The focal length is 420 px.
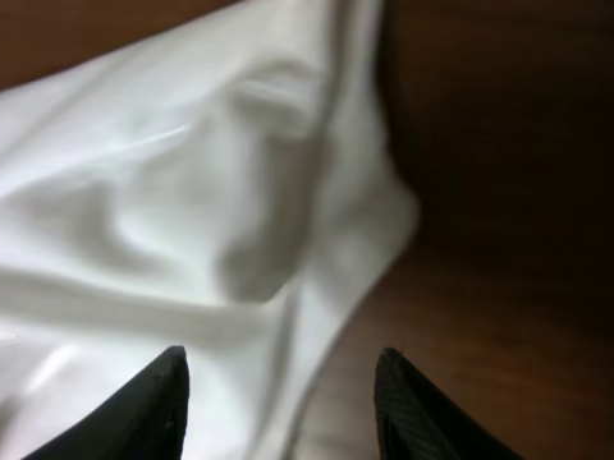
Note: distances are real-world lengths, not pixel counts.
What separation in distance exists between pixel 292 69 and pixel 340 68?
0.64 inches

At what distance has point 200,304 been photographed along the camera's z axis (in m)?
0.151

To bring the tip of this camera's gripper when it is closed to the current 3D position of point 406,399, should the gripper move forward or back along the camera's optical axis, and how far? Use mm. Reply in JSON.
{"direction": "back", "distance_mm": 20}

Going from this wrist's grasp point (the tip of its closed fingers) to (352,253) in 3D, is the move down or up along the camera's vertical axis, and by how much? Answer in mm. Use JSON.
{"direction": "up", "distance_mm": 27}

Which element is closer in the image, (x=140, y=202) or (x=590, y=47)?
(x=590, y=47)

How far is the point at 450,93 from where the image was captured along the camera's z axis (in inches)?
5.06

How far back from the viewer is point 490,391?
0.132 m

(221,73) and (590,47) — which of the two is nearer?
(590,47)

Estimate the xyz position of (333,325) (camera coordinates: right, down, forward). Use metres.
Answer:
(0.009, 0.032, 0.141)

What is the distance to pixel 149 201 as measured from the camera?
0.497 ft

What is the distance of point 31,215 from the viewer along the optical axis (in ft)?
0.530

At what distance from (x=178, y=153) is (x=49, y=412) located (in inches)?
4.87

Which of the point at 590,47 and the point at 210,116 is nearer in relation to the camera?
the point at 590,47

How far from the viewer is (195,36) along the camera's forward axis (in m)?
0.144

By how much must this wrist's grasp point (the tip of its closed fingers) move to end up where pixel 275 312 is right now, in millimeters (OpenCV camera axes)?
(-5, -6, 50)

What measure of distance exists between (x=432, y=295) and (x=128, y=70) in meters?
0.134

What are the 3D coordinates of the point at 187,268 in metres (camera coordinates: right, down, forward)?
(-0.044, 0.014, 0.150)

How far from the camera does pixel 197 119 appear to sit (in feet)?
0.477

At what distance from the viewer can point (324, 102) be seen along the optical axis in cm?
13.7

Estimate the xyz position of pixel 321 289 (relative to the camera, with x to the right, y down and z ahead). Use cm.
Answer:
(0.5, 2.0, 14.1)

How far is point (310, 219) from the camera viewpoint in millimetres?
140

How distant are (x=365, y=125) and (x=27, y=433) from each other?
18.9cm

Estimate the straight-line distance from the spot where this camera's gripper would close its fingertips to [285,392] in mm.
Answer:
56

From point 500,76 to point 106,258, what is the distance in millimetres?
149

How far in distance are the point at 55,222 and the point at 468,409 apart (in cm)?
16.5
